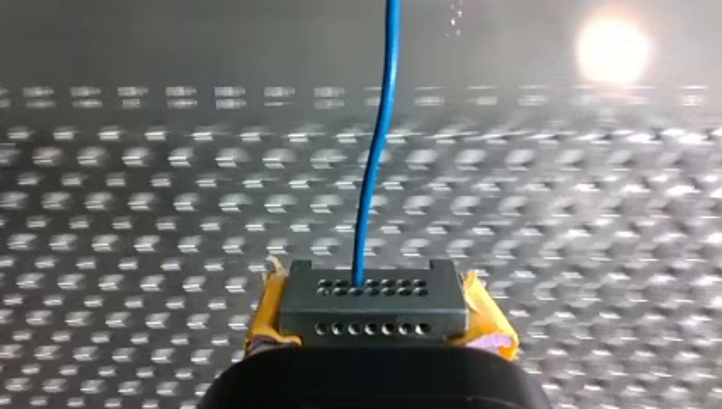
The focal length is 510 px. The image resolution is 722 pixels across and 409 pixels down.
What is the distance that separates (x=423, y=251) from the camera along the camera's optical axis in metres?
0.227

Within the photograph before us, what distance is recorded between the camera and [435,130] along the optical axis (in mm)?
207

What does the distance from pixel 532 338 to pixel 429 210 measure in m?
0.080

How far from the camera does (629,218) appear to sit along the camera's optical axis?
21.6cm

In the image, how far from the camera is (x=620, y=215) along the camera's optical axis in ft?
0.708

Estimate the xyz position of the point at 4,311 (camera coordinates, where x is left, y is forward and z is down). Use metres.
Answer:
(0.175, 0.249, 0.045)

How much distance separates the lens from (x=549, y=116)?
0.203 meters

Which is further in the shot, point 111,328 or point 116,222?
point 111,328

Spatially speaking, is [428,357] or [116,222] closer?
[428,357]

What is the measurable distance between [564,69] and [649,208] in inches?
2.76

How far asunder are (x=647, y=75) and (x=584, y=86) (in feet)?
0.076

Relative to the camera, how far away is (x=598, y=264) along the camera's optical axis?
22.4cm

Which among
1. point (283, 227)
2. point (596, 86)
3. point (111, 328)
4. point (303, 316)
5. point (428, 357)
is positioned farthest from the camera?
point (111, 328)

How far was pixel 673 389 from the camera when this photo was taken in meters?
0.246

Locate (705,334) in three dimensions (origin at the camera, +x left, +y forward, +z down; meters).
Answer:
(-0.156, 0.234, 0.053)

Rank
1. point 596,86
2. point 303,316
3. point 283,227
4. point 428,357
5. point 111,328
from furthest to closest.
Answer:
point 111,328 > point 283,227 > point 596,86 > point 303,316 > point 428,357

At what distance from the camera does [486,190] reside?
0.705 feet

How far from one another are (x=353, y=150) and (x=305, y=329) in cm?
11.4

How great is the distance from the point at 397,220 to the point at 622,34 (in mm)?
111

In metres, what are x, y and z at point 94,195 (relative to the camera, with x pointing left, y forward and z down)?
(0.118, 0.225, -0.010)

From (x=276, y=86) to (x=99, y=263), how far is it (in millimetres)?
119

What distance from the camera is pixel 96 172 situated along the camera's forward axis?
8.73 inches
